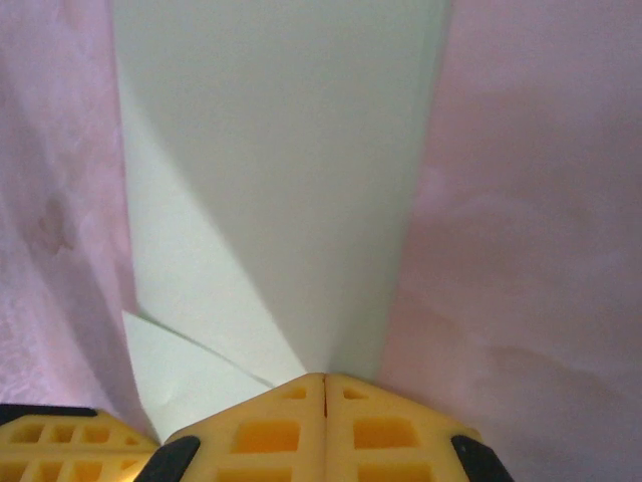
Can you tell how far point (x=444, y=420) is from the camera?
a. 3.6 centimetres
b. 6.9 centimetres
b.
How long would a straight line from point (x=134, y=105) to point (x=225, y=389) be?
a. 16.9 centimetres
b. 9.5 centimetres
b.
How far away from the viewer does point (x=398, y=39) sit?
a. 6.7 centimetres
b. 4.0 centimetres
a.
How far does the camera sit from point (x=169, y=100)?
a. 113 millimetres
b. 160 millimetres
a.
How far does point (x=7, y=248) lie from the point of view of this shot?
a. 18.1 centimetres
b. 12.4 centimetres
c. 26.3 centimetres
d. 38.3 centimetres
c.
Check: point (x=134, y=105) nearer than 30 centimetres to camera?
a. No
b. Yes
b.
